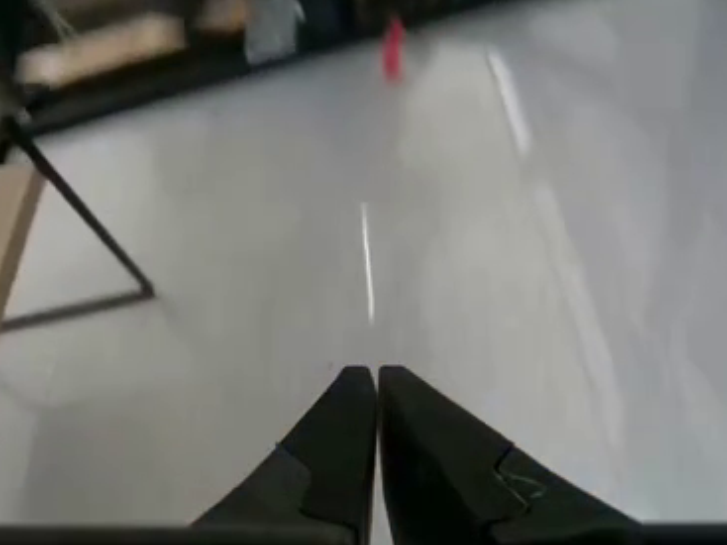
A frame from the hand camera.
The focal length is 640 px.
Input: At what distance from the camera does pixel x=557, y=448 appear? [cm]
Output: It's about 35 centimeters away.
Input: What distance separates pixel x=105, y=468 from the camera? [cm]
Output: I'd say 41 centimeters.
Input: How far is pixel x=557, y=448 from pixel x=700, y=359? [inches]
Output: Around 4 inches.
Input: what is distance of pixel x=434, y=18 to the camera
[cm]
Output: The camera is 60 centimeters from pixel x=434, y=18.
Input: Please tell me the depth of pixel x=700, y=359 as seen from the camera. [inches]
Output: It's about 14 inches away.
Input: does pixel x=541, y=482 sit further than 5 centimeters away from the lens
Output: Yes.
